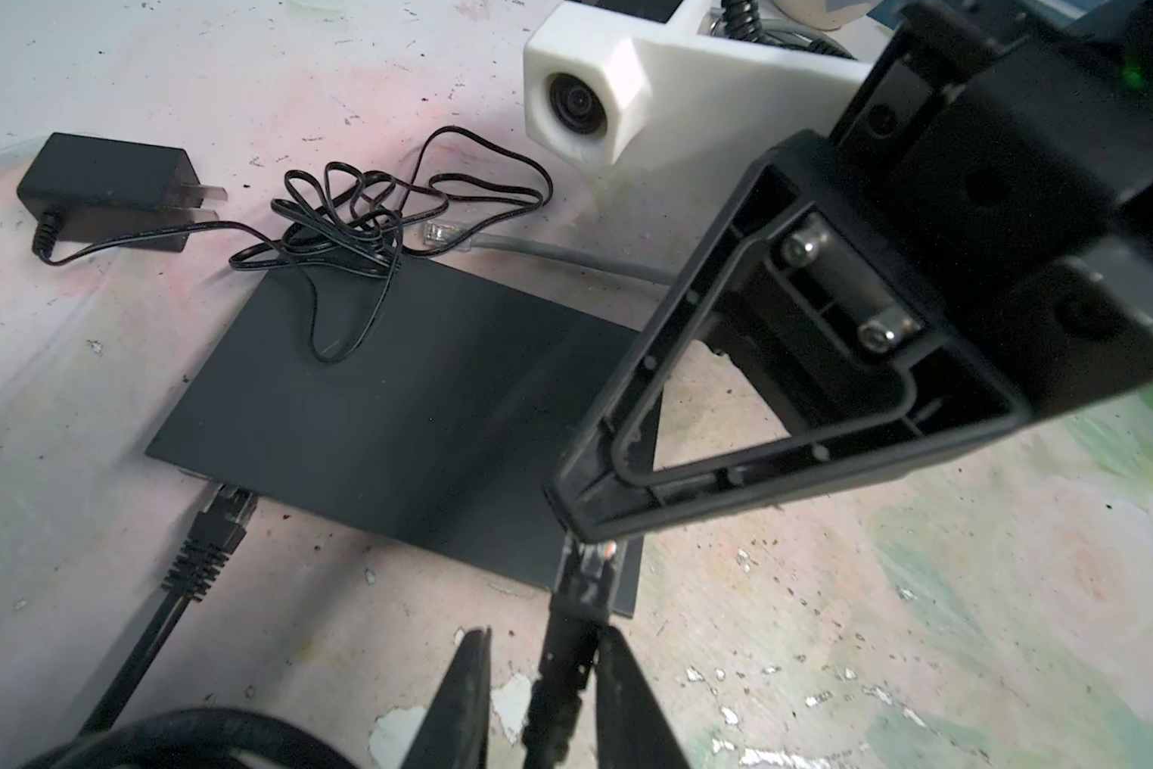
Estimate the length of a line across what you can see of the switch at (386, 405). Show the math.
Physical size ≈ 10.0 cm
Opposite edges: (347, 525), (433, 262)
Apparent size = √((433 − 347)² + (525 − 262)²) = 277 px
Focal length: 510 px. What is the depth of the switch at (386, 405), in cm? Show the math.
Distance = focal length × physical size ÷ apparent size = 510 × 10.0 ÷ 277 = 18.4 cm
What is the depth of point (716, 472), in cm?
9.7
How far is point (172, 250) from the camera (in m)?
0.218
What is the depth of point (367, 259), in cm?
19.8
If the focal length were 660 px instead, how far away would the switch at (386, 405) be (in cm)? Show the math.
Distance = focal length × physical size ÷ apparent size = 660 × 10.0 ÷ 277 = 23.8 cm
